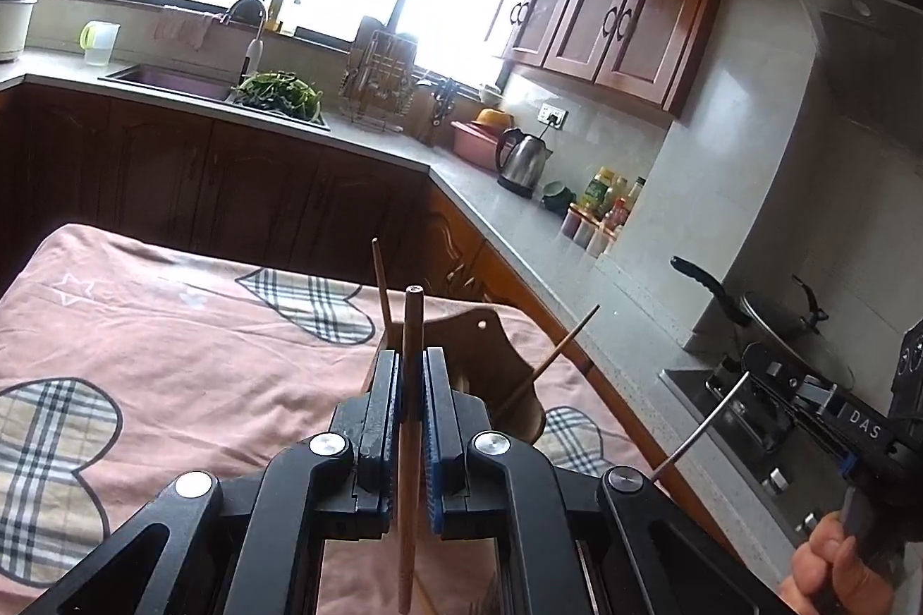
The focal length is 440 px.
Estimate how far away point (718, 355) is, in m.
0.817
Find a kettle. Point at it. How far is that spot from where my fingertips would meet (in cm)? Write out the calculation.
Where the fingertips would meet: pixel (404, 363), depth ≈ 13.1 cm
Kettle: pixel (522, 154), depth ≈ 153.9 cm
Forward = object depth - fingertip depth = 153.9 - 13.1 = 140.8 cm
Right of the fingertips ≈ 43.2 cm
Down from the fingertips ≈ -38.5 cm
Straight-line distance = sqrt(forward^2 + right^2 + down^2) = sqrt(140.8^2 + 43.2^2 + (-38.5)^2) = 152.2 cm
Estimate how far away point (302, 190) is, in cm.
135.5
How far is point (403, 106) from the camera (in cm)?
168.9
